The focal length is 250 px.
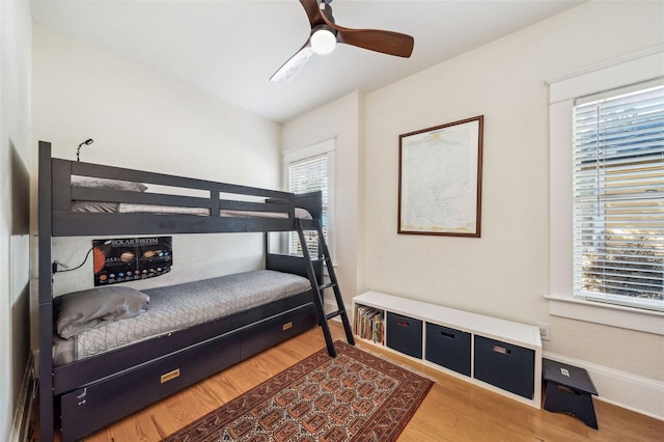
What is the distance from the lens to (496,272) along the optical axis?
207 cm

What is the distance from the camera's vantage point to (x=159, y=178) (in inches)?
63.9

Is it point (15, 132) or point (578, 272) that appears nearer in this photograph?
point (15, 132)

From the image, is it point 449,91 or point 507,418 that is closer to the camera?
point 507,418

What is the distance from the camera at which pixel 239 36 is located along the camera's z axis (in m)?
2.00

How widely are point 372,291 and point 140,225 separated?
2248mm

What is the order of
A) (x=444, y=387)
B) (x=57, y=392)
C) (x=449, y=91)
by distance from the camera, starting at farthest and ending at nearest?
(x=449, y=91)
(x=444, y=387)
(x=57, y=392)

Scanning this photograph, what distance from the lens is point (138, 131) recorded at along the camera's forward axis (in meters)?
2.39

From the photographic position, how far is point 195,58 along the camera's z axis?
228 centimetres

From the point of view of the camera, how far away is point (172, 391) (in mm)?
1672

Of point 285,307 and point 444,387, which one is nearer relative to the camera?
point 444,387

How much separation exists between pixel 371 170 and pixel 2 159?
262 centimetres

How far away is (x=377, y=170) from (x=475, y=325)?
175cm

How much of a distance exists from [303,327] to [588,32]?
3.29m

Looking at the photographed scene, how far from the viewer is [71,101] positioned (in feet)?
6.65

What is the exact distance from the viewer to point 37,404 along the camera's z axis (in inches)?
63.6

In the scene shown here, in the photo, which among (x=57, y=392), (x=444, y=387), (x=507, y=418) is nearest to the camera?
(x=57, y=392)

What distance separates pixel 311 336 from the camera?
257cm

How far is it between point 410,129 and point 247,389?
2.70 meters

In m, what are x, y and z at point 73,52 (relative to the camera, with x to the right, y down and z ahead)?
(-2.11, -1.37, 2.02)

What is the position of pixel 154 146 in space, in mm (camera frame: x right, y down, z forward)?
(-1789, -746, 2492)

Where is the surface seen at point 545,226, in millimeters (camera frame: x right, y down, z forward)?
(1594, 43, 1854)

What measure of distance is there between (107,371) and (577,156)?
3.32 metres
